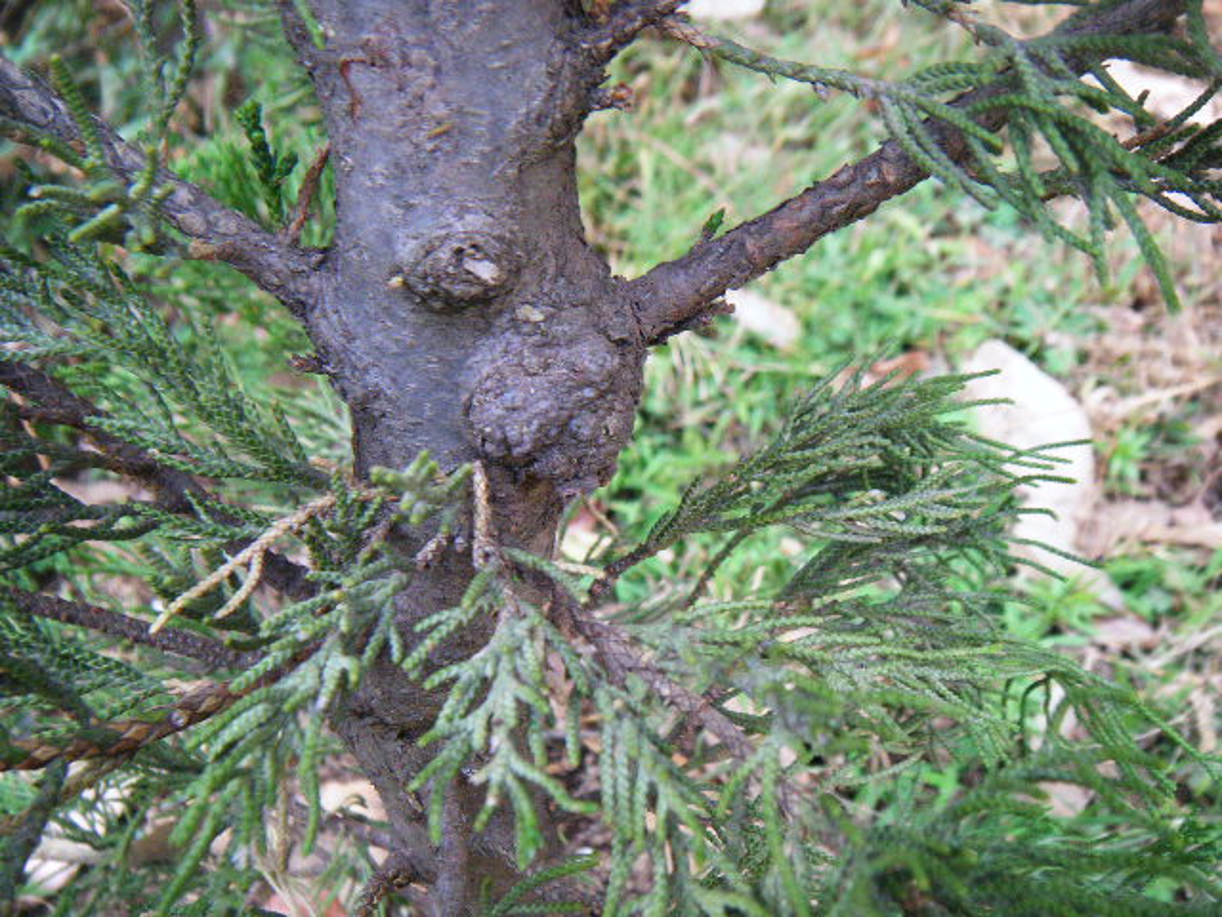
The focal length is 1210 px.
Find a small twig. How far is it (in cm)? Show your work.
Position in the image: (646, 673)
Edge pixels: (552, 600), (753, 753)
Size in pixels = √((753 − 552)² + (753 − 600)²) = 253 px
Real size ≈ 6.2 cm
Distance = focal length × real size / size in pixels = 1210 × 6.2 / 253 = 29.7 cm
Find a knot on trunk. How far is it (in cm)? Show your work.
Position in the image: (554, 396)
Edge pixels: (554, 304), (562, 497)
Size in pixels = √((562 − 554)² + (497 − 304)²) = 193 px
Real size ≈ 4.8 cm
Distance = focal length × real size / size in pixels = 1210 × 4.8 / 193 = 30.1 cm
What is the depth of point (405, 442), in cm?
31.2
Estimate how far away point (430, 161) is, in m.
0.29
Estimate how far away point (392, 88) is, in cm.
28.4
